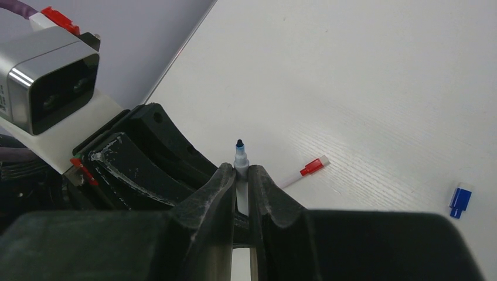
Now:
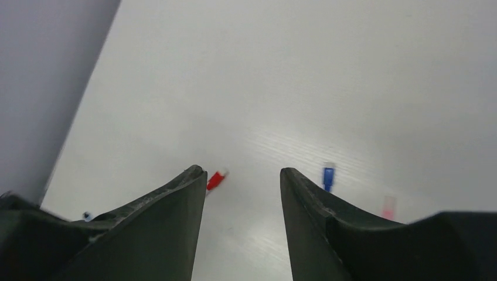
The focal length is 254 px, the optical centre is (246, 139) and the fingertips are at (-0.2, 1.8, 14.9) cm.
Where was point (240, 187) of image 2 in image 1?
[338, 181]
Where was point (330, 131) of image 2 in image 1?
[475, 148]
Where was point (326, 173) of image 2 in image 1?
[461, 195]
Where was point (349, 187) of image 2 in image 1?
[482, 216]
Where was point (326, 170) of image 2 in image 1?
[461, 192]
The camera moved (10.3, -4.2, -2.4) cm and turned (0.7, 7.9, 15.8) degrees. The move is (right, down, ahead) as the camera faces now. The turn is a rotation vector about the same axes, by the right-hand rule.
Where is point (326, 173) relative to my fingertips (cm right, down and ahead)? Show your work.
Match in image 1: (461, 195)
Lens distortion: small
Without the rotation = (461, 195) rotated by (-0.7, -7.9, -15.8) degrees = (414, 142)
Disparity in x = 414 - 326 = 88 px
Pixels from centre = 414 - 246 = 168 px
Depth = (focal length · move right - pixels from centre · move ahead) / disparity = (254 · 10.3 - 168 · (-2.4)) / 88 = (2616.2 - (-403.2)) / 88 = 3019.4 / 88 = 34.3 cm
Right of the camera = (x - centre x) · depth / focal length = (326 - 246) · 34.3 / 254 = 10.8 cm
Down from the camera = (y - centre y) · depth / focal length = (173 - 139) · 34.3 / 254 = 4.6 cm
Offset = (right, down, depth) - fingertips = (10.8, 4.6, 34.3) - (-0.2, 1.8, 14.9) = (11.0, 2.8, 19.4) cm
Between the fingers? no
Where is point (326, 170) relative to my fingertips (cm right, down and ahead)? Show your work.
Match in image 1: (461, 192)
Lens distortion: small
Without the rotation = (461, 192) rotated by (-0.7, -7.9, -15.8) degrees = (413, 140)
Disparity in x = 413 - 326 = 87 px
Pixels from centre = 413 - 246 = 167 px
Depth = (focal length · move right - pixels from centre · move ahead) / disparity = (254 · 10.3 - 167 · (-2.4)) / 87 = (2616.2 - (-400.8)) / 87 = 3017 / 87 = 34.7 cm
Right of the camera = (x - centre x) · depth / focal length = (326 - 246) · 34.7 / 254 = 10.9 cm
Down from the camera = (y - centre y) · depth / focal length = (170 - 139) · 34.7 / 254 = 4.2 cm
Offset = (right, down, depth) - fingertips = (10.9, 4.2, 34.7) - (-0.2, 1.8, 14.9) = (11.1, 2.4, 19.8) cm
Between the fingers? no
